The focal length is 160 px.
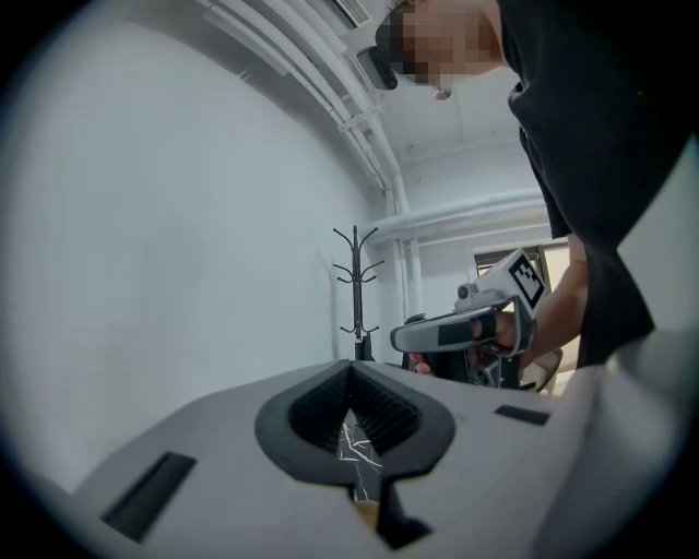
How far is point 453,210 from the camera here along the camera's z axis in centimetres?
131.7

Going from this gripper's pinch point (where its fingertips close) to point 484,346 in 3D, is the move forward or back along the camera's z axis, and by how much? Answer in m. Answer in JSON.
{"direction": "forward", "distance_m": 0.038}

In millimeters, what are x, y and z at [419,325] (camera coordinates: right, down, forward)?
(69, 44, 150)

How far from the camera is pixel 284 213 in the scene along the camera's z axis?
3.037 ft

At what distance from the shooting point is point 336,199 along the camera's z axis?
142.8 cm

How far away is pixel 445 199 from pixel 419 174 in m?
0.511

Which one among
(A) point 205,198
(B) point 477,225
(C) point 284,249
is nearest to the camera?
(A) point 205,198

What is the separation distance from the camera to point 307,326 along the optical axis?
1.019m

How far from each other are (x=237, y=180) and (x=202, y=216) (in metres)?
0.276

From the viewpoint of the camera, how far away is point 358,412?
0.301 ft

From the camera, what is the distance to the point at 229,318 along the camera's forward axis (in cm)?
61.8

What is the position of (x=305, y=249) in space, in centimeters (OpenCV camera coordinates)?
(-29.3, -20.7, 106.3)

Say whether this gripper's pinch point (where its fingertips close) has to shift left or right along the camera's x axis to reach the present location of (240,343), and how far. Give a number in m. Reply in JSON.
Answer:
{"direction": "left", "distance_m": 0.499}

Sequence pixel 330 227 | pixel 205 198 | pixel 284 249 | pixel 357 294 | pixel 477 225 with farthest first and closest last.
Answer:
pixel 477 225 > pixel 330 227 > pixel 357 294 > pixel 284 249 > pixel 205 198

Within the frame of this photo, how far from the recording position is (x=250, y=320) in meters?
0.702

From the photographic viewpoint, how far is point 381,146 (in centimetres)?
137.6

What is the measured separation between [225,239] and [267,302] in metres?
0.366

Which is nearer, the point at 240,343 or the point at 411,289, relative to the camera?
the point at 240,343

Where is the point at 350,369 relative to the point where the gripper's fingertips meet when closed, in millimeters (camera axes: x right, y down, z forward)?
(-8, 4, -12)

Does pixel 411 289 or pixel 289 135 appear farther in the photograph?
pixel 411 289

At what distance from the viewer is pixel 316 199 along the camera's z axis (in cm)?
118.7

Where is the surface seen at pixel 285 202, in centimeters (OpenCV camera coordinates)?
(-39.8, -48.9, 93.6)

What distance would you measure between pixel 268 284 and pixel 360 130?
5.561ft

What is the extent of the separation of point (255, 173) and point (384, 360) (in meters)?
2.083

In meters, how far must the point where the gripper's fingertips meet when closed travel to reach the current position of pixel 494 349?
0.161

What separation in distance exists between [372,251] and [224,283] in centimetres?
165.5
